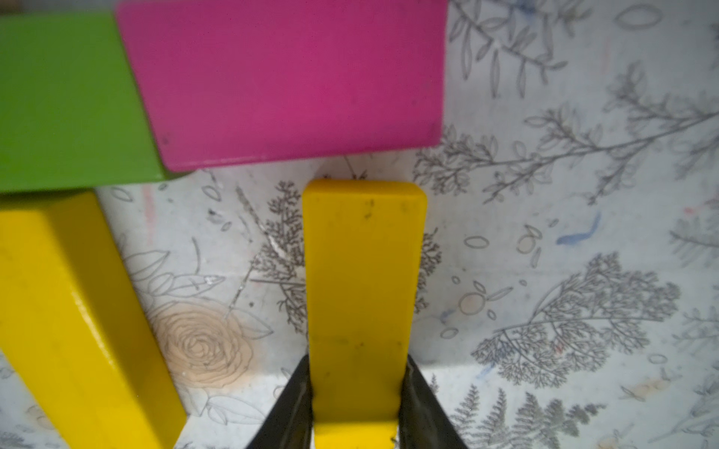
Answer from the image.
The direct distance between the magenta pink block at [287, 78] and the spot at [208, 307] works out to 73 mm.
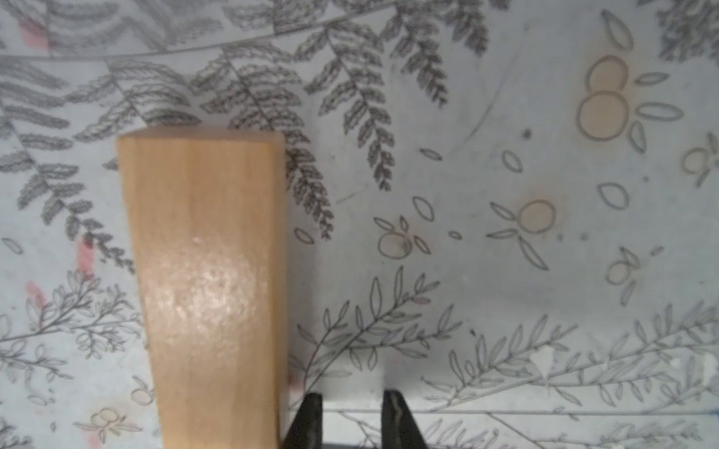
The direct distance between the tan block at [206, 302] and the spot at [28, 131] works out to 54 mm.
